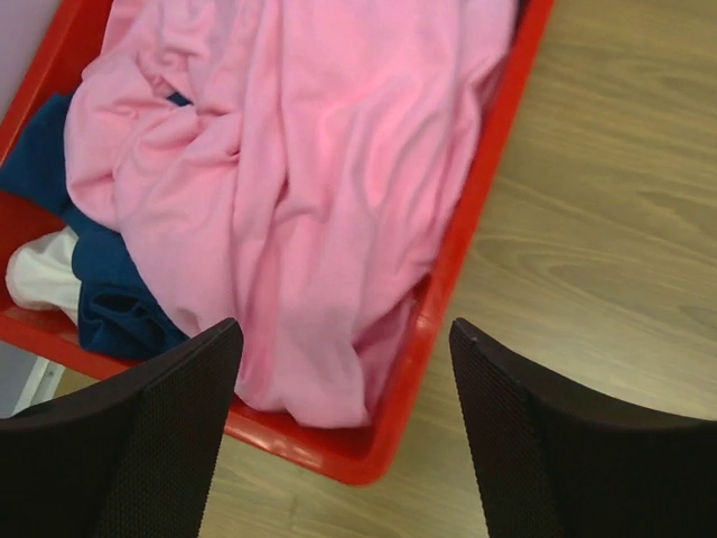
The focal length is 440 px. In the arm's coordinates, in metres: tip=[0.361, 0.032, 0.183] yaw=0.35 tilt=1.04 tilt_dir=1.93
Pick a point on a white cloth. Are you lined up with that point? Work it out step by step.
White cloth: at (40, 280)
Where the gripper would land if lowered straight down: (353, 335)
Gap right in the image: about -0.195 m
Gap up in the image: about 0.035 m
Image right, in the arm's axes = (cos(yaw), sin(yaw)) = (cos(0.35), sin(0.35)) = (0.939, 0.343)
Image up, in the arm's axes = (-sin(yaw), cos(yaw)) = (-0.343, 0.939)
Move = gap right * image right + gap up * image up = -0.195 * (0.939, 0.343) + 0.035 * (-0.343, 0.939) = (-0.195, -0.034) m
Goal = tip + move = (0.361, 0.032) + (-0.195, -0.034) = (0.166, -0.002) m
Length of the move = sqrt((-0.195)^2 + (-0.034)^2) = 0.198 m
Lined up (within 0.02 m)? 0.198 >= 0.02, so no
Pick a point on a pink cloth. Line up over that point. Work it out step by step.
Pink cloth: at (282, 204)
Where the gripper would land if lowered straight down: (353, 335)
Gap right in the image: about -0.036 m
Gap up in the image: about 0.067 m
Image right, in the arm's axes = (cos(yaw), sin(yaw)) = (cos(0.35), sin(0.35)) = (0.939, 0.343)
Image up, in the arm's axes = (-sin(yaw), cos(yaw)) = (-0.343, 0.939)
Move = gap right * image right + gap up * image up = -0.036 * (0.939, 0.343) + 0.067 * (-0.343, 0.939) = (-0.057, 0.051) m
Goal = tip + move = (0.361, 0.032) + (-0.057, 0.051) = (0.304, 0.083) m
Length of the move = sqrt((-0.057)^2 + 0.051^2) = 0.076 m
Already lined up (within 0.02 m)? 0.076 >= 0.02, so no
